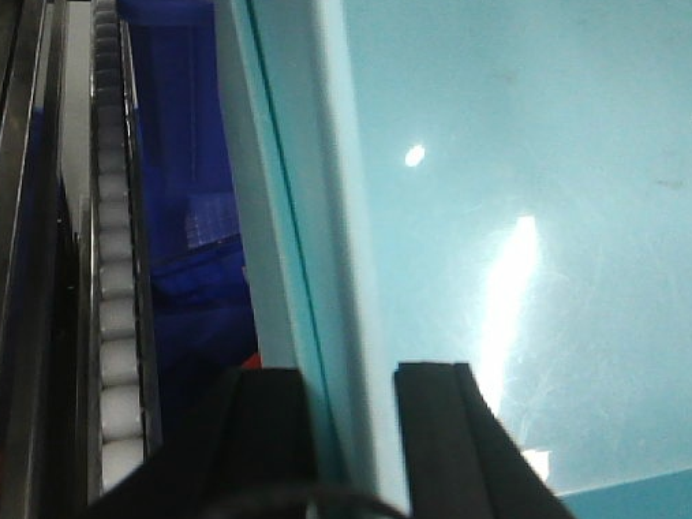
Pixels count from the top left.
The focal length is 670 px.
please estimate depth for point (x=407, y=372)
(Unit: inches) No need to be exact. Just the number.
4

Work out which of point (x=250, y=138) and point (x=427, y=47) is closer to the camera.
point (x=250, y=138)

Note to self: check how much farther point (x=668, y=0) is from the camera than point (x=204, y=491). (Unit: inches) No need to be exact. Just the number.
6

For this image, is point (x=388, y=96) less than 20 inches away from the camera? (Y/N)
Y.

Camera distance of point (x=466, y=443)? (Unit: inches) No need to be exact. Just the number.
3

